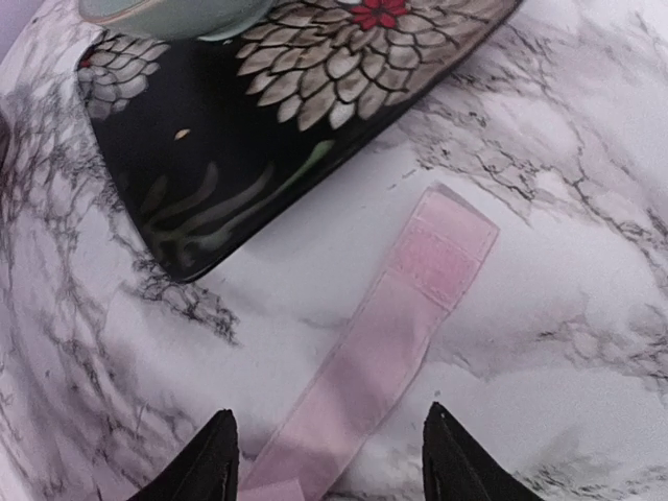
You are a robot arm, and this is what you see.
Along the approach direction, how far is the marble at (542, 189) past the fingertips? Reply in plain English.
5.3 centimetres along the approach axis.
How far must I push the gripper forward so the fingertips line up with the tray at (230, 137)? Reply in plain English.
Approximately 9.0 centimetres.
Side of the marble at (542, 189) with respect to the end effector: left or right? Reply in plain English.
That's right.
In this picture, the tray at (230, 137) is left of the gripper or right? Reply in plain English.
Left.
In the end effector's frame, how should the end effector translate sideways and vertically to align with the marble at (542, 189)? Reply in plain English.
The gripper should go 8.1 centimetres right and 5.6 centimetres up.
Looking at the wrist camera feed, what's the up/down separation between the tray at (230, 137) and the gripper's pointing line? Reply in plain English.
Just 6.7 centimetres up.
